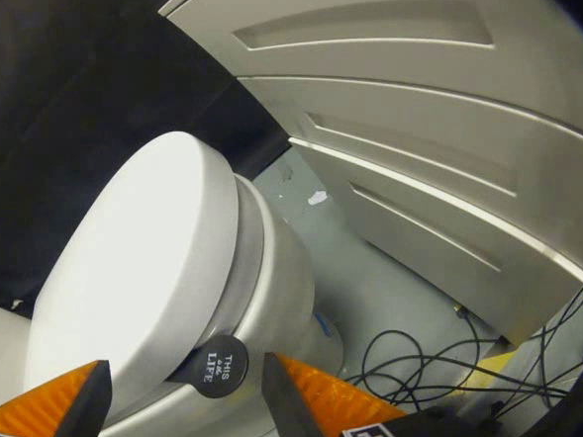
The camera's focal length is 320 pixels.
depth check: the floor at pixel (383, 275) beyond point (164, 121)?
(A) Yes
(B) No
B
